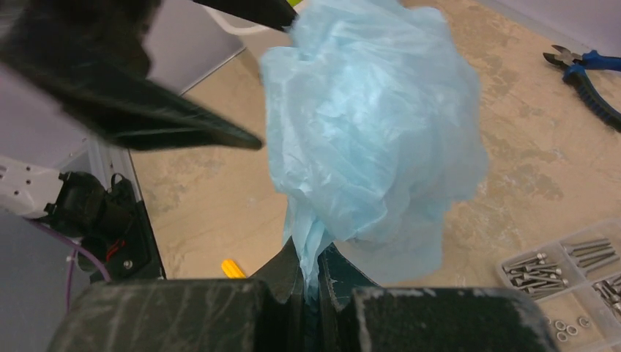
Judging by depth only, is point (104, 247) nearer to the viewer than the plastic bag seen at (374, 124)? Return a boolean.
False
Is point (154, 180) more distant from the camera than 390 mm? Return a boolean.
True
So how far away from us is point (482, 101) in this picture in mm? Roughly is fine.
470 mm
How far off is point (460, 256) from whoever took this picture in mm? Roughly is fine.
391 mm
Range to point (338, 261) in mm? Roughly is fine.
98 mm
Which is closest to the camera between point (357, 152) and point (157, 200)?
Point (357, 152)
